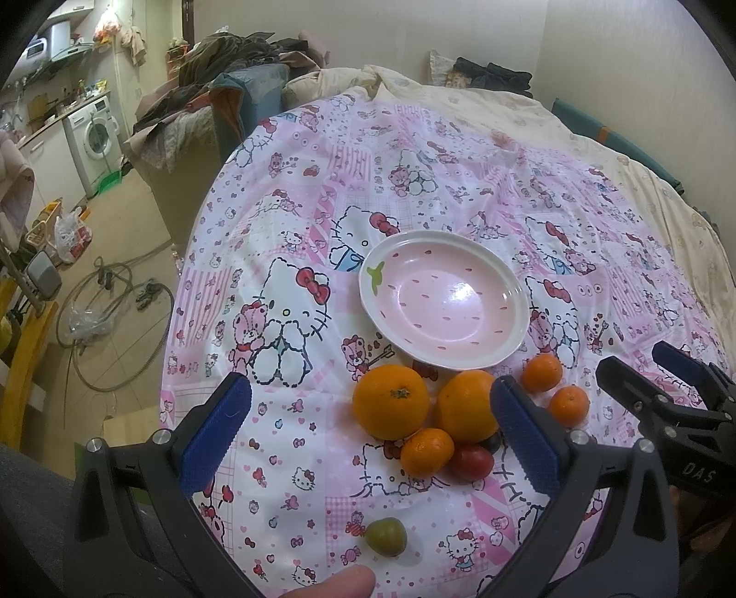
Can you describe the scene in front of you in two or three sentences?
A surface covered with a pink and white Hello Kitty cloth holds an empty pink plate, several orange fruits, a dark red one and a green one. Behind it are piles of clothes and fabric. To the left is a cluttered tiled floor with a coiled hose, and a white washing machine stands under a counter in the background.
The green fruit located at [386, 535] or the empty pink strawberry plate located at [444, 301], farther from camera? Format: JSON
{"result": "empty pink strawberry plate"}
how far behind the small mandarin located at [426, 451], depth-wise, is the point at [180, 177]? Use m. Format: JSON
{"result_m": 0.431}
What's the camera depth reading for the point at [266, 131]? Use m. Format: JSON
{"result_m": 0.408}
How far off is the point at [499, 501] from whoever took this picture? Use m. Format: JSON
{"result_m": 0.169}
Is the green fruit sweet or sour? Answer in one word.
Unknown
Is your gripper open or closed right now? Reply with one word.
Open
